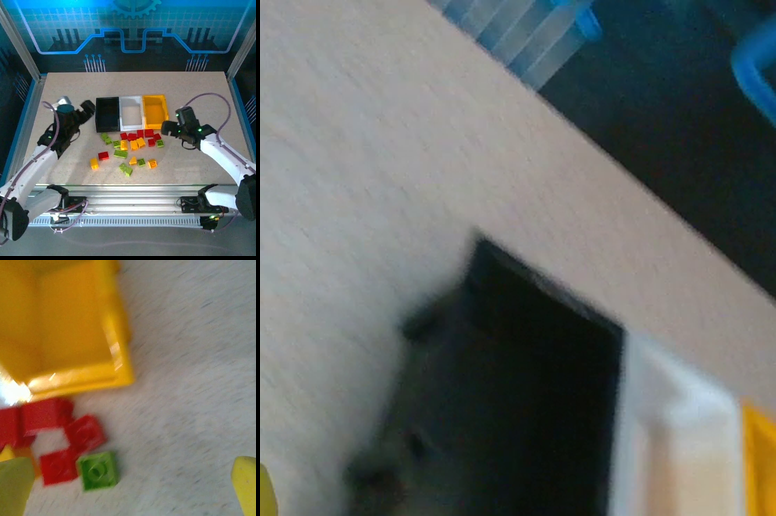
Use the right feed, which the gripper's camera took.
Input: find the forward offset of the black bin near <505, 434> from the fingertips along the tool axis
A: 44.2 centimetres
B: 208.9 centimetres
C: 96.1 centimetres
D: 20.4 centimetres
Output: D
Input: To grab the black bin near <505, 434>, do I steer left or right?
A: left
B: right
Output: A
